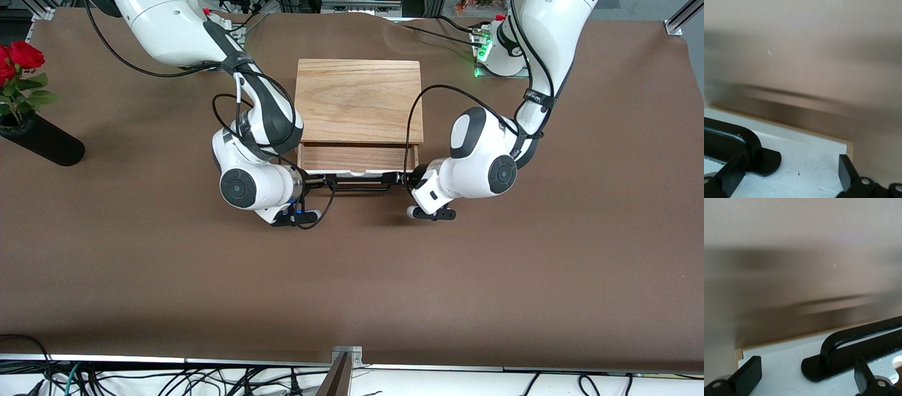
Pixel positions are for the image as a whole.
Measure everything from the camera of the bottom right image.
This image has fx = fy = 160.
Relative to my gripper, is the handle at pixel (874, 329) on the left or the right? Use a full sentence.
To line up with the handle at pixel (874, 329), the gripper must shift right.

